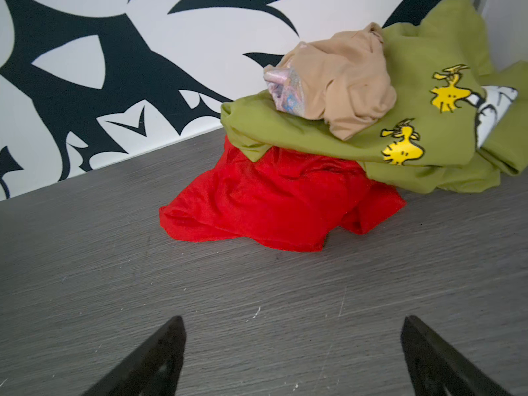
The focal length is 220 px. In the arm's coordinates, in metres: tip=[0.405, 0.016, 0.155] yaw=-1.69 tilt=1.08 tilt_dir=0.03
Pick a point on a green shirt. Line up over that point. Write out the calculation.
Green shirt: pixel (421, 112)
Going straight down, the gripper lands at: (336, 344)
Error right in the picture ≈ 0.105 m
Error up in the picture ≈ 0.159 m
Picture right, in the arm's axes = (cos(yaw), sin(yaw)) = (cos(-1.69), sin(-1.69)) = (-0.119, -0.993)
Picture up, in the arm's axes = (-sin(yaw), cos(yaw)) = (0.993, -0.119)
Move = error right · picture right + error up · picture up = 0.105 · (-0.119, -0.993) + 0.159 · (0.993, -0.119) = (0.145, -0.123) m
New position = tip + move = (0.405, 0.016) + (0.145, -0.123) = (0.550, -0.107) m
Length of the move = √(0.145² + (-0.123)²) = 0.190 m
Lined up to begin with (within 0.02 m)? 0.190 ≥ 0.02, so no
